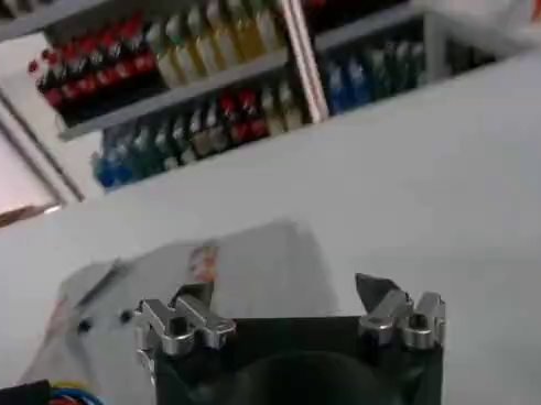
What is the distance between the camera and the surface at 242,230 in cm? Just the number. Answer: 44.2
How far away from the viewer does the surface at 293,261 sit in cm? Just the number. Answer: 37.6
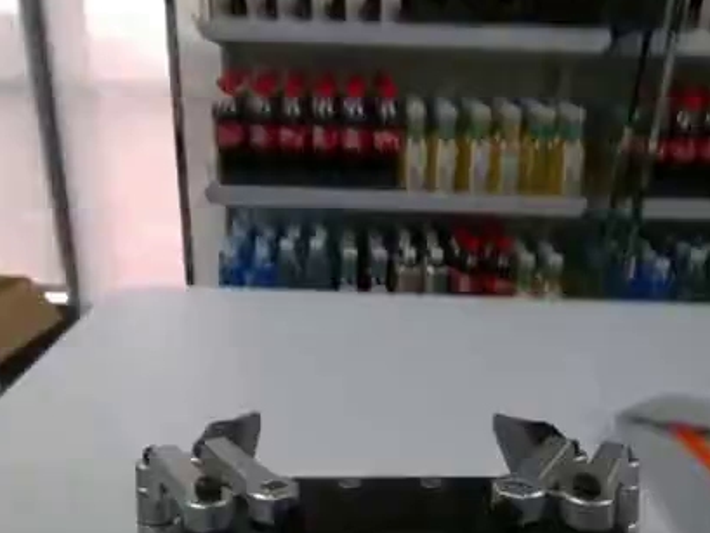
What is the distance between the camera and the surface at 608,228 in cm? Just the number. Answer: 125.7
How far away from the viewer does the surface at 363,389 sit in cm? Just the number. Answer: 45.2
